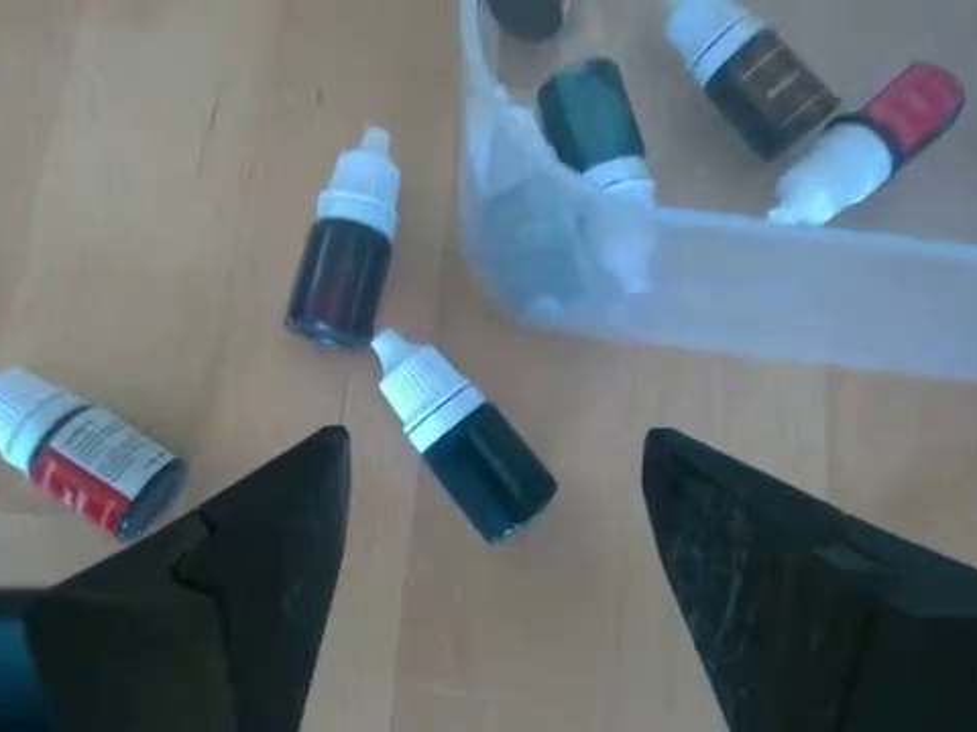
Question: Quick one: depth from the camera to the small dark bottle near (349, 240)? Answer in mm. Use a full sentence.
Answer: From the viewpoint of this photo, the small dark bottle near (349, 240) is 136 mm away.

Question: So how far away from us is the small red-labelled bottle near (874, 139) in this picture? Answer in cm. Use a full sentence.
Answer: Measured from the camera, the small red-labelled bottle near (874, 139) is 14.0 cm away.

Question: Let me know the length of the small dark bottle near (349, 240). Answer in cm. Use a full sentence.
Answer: Lengthwise, the small dark bottle near (349, 240) comes in at around 5.0 cm.

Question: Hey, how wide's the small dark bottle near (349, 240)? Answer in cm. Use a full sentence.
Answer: The small dark bottle near (349, 240) has a width of 1.7 cm.

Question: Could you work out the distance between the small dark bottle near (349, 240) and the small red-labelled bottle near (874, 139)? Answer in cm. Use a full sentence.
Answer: The vector from the small dark bottle near (349, 240) to the small red-labelled bottle near (874, 139) has a length of 11.5 cm.

